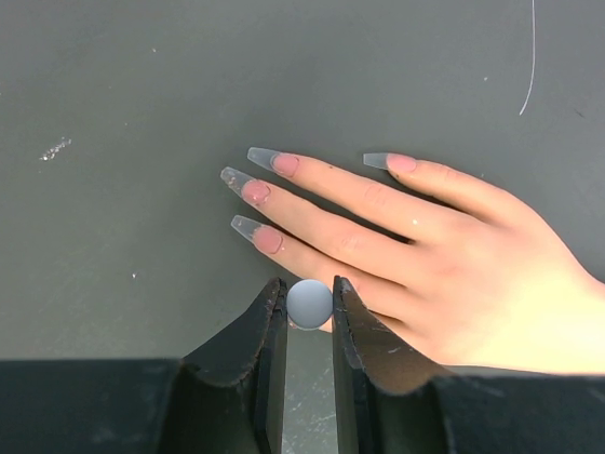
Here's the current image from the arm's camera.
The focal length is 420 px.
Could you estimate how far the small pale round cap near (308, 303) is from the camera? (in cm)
13.2
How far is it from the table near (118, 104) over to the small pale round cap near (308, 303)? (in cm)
11.7
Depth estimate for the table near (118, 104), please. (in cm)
17.6
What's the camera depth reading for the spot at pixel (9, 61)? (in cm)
16.8
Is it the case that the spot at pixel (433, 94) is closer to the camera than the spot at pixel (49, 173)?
no
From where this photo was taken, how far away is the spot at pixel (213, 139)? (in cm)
18.5
